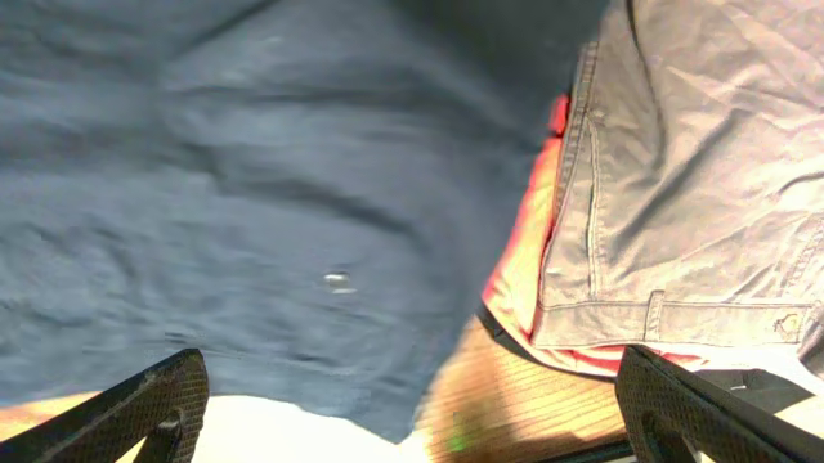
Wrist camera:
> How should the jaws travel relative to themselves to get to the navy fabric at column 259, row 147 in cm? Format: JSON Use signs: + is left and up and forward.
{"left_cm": 11, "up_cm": 0, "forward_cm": 22}
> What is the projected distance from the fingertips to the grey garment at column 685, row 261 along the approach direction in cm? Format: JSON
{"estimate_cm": 20}
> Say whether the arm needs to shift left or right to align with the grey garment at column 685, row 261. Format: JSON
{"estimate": "right"}
